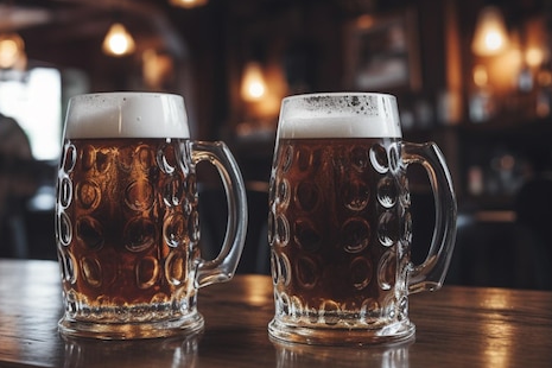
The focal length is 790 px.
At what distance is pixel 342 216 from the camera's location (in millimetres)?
682

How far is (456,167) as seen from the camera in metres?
5.86

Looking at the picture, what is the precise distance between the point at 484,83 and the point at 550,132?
2.41ft

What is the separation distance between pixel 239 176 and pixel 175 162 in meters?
0.06

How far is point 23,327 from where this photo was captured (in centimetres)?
76

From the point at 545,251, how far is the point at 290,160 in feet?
5.36

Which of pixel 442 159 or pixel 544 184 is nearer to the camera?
pixel 442 159

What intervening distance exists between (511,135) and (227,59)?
3308 mm

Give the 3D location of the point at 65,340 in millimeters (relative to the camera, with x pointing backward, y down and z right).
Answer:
(-681, 136, -183)

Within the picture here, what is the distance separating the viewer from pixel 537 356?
0.60m

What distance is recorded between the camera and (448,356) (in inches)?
23.7

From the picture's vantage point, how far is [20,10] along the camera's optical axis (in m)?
9.49

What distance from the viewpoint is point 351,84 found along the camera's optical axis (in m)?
6.83

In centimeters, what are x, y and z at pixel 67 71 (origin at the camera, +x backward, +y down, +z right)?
(-1143, -164, -305)

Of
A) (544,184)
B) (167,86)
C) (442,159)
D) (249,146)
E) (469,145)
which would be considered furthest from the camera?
(167,86)

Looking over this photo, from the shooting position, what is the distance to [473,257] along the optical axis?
3.46 metres

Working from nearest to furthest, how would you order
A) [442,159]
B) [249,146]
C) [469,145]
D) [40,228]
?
[442,159] < [40,228] < [469,145] < [249,146]

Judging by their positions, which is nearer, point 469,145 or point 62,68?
point 469,145

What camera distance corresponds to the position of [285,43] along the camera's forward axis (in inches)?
292

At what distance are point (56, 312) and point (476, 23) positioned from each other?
220 inches

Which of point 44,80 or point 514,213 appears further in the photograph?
point 44,80

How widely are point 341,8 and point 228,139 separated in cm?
166

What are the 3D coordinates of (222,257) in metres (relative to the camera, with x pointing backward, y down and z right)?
(-0.75, 0.07, -0.05)
